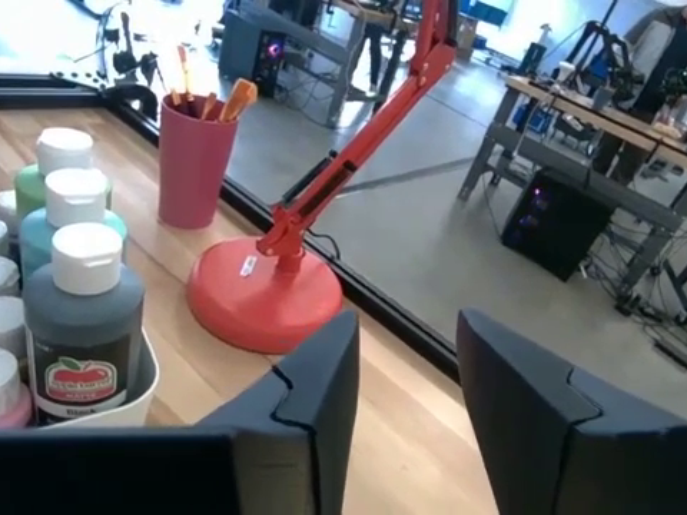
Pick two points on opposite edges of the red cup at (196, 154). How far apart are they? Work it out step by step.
Real span ≈ 14.1 cm
Endpoints: (194, 228), (199, 97)
Span in the image = √((199 - 194)² + (228 - 97)²) = 131 px
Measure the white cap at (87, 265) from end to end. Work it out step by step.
Real span ≈ 3.2 cm
Endpoints: (87, 223), (87, 295)
Span in the image = 295 - 223 = 72 px
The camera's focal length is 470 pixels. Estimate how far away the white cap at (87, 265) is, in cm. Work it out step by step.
Depth = focal length × real span / span in the image = 470 × 3.2 / 72 = 20.9 cm
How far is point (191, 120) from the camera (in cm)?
44.6
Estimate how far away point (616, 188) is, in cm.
245.3
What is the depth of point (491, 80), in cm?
470.8
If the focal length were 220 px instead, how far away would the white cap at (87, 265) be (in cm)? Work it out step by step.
Depth = focal length × real span / span in the image = 220 × 3.2 / 72 = 9.8 cm
